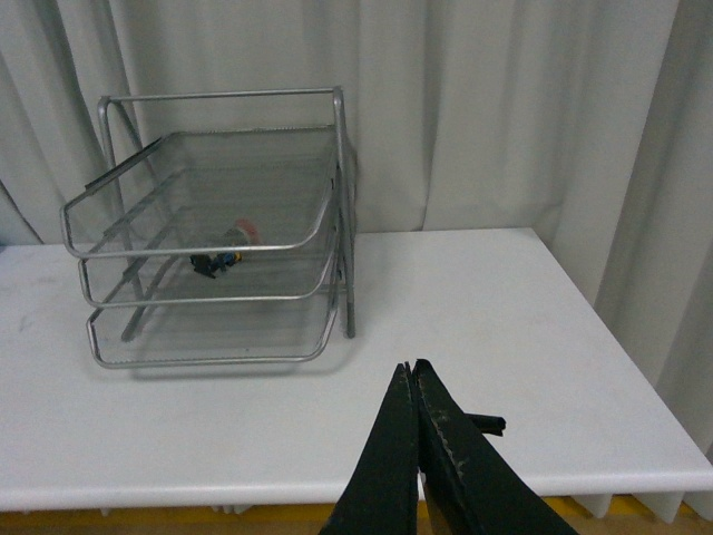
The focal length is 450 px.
**Question:** Which of these two is further from the camera: the spot at pixel (x=373, y=464), the spot at pixel (x=476, y=217)?
**Answer:** The spot at pixel (x=476, y=217).

**Question:** Which of these two is further from the camera: the spot at pixel (x=682, y=239), the spot at pixel (x=311, y=21)?
**Answer:** The spot at pixel (x=682, y=239).

**Question:** Which of these two is further from the camera: the spot at pixel (x=46, y=64), the spot at pixel (x=321, y=270)?
**Answer:** The spot at pixel (x=46, y=64).

**Question:** What depth does the camera see the spot at pixel (x=438, y=136) at, in m?
**Answer:** About 0.640 m.

**Question:** The spot at pixel (x=311, y=21) and the spot at pixel (x=321, y=270): distance, in m?
**Answer:** About 0.347 m.

**Question:** For the log: distance between the spot at pixel (x=476, y=217) and the spot at pixel (x=46, y=64), in m?
**Answer:** About 0.645 m.

**Question:** What distance separates the spot at pixel (x=438, y=136) from the spot at pixel (x=373, y=464), in m?
**Answer:** About 0.625 m.

